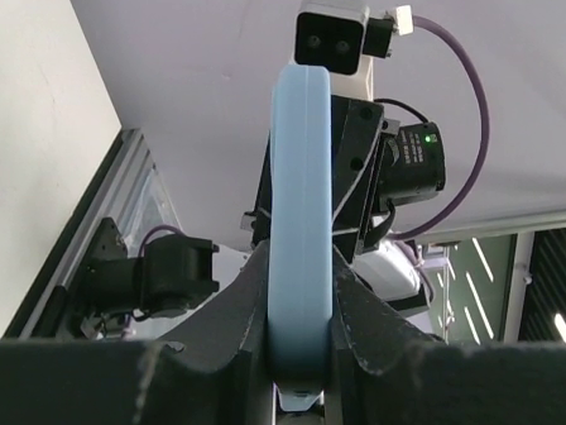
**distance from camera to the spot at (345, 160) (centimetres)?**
28.6

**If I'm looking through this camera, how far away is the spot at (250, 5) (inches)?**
27.0

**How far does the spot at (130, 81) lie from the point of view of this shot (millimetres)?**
764

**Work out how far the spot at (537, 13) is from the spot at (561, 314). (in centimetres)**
349.6

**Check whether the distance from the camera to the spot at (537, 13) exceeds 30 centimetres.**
Yes.

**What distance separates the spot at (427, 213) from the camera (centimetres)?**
88.4

